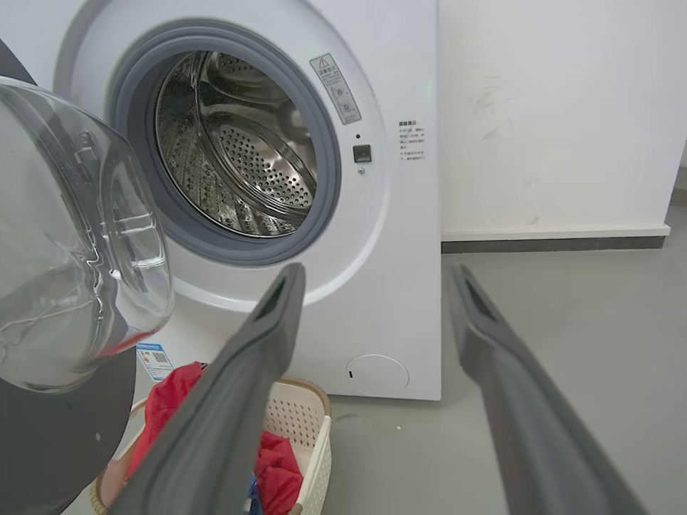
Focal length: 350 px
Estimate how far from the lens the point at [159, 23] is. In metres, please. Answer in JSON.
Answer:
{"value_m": 0.431}
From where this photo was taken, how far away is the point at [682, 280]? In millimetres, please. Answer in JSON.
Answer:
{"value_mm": 844}
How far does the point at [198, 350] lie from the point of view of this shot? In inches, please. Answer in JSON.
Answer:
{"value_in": 27.7}
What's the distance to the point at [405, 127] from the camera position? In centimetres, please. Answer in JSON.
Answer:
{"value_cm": 40.8}
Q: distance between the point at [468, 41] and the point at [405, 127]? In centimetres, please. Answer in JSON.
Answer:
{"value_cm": 63.5}
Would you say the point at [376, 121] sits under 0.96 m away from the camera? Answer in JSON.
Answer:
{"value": true}
